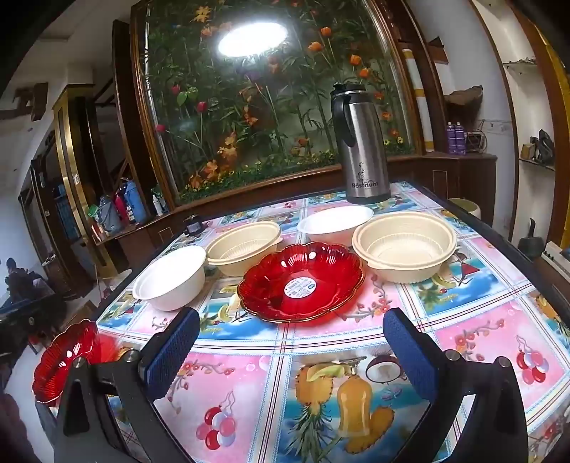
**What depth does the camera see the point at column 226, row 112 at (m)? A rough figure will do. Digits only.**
1.20

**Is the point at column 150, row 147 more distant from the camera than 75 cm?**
Yes

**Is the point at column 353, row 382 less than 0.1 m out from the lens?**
No

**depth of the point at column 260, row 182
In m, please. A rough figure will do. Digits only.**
1.35

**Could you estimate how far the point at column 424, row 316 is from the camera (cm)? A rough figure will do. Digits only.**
19

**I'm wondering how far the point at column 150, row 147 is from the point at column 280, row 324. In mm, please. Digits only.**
1653

